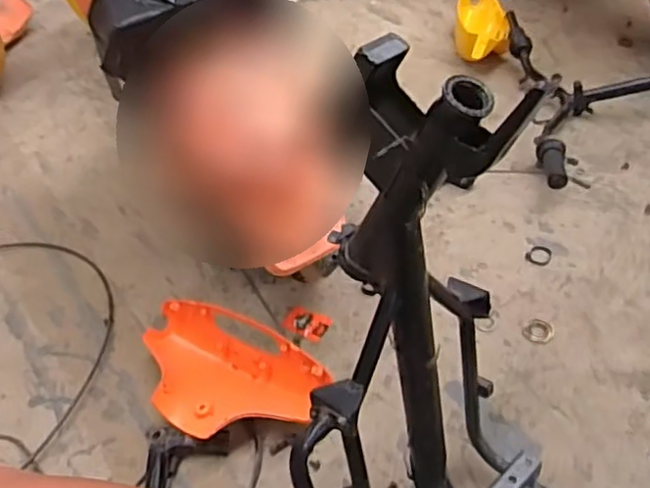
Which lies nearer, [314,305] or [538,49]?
[314,305]

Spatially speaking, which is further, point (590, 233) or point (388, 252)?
point (590, 233)

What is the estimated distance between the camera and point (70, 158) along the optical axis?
1431 millimetres

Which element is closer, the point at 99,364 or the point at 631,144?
the point at 99,364

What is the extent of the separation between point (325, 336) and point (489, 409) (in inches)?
10.68

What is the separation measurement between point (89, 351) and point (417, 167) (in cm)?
71.1

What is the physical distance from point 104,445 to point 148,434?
62 mm

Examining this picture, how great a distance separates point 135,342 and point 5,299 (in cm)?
27.0

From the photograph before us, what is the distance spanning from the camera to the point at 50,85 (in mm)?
1666

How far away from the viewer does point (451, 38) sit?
1.698 m

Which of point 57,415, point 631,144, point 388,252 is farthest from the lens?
point 631,144

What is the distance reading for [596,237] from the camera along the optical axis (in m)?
1.183

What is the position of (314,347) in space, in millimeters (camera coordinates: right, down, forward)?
(-16, 163, 1040)

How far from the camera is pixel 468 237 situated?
1.206 m

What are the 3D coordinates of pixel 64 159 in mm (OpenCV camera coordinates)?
(-567, -184, 1423)

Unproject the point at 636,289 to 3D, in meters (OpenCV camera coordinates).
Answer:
(0.510, 0.075, 1.092)

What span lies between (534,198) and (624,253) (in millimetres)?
190

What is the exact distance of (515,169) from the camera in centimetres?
131.6

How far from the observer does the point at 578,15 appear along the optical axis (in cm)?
176.1

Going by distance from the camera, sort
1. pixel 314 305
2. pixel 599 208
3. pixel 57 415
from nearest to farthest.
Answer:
pixel 57 415
pixel 314 305
pixel 599 208

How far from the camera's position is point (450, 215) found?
4.078 ft

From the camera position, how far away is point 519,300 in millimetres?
1082

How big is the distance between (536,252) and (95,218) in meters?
0.833
